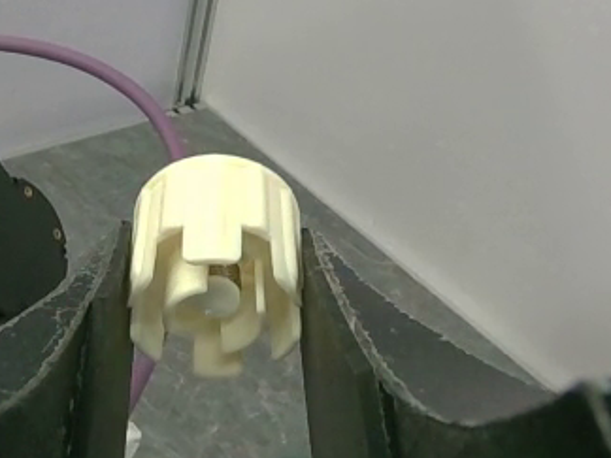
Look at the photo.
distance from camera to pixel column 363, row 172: 94.2cm
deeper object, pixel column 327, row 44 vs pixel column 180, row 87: pixel column 180, row 87
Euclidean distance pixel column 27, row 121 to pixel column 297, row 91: 36.8cm
